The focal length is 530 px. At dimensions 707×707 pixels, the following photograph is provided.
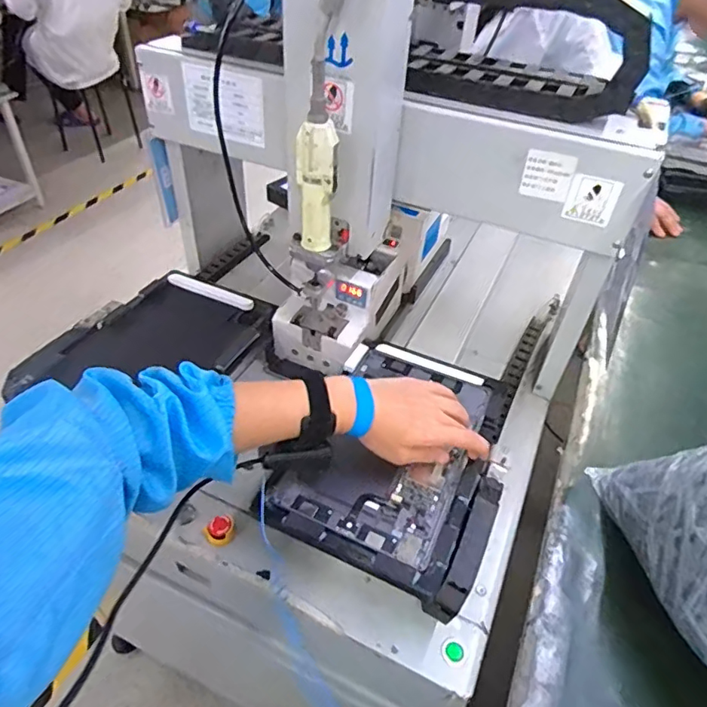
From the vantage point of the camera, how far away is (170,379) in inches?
16.36

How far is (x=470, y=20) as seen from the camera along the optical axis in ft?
2.272

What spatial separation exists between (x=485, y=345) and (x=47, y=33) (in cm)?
233.4

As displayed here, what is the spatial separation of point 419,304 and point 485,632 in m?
0.514

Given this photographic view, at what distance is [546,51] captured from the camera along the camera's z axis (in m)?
1.037

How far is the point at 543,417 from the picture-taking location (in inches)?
29.34

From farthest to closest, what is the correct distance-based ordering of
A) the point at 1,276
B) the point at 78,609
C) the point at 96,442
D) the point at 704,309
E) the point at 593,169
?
the point at 1,276
the point at 704,309
the point at 593,169
the point at 96,442
the point at 78,609

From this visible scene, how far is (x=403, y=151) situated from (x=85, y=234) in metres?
1.651

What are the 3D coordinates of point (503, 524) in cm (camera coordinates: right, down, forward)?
(17.5, 19.9, 61.6)

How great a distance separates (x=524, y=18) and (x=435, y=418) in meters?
0.882

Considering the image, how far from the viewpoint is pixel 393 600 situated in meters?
0.542

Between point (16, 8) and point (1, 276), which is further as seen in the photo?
point (16, 8)

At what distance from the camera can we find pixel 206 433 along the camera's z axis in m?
0.402

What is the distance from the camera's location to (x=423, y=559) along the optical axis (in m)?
0.486

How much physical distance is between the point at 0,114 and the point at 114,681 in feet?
6.105

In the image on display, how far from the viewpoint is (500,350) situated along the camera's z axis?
835 mm

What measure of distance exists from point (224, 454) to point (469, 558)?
251 mm

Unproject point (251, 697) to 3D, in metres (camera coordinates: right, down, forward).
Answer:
(-0.190, 0.639, 0.982)

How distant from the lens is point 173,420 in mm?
391

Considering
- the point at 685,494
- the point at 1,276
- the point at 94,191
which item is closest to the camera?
the point at 685,494

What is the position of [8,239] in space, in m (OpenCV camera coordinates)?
(-1.268, -0.420, 1.944)

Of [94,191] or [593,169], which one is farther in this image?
[94,191]

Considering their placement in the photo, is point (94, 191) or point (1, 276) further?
point (94, 191)
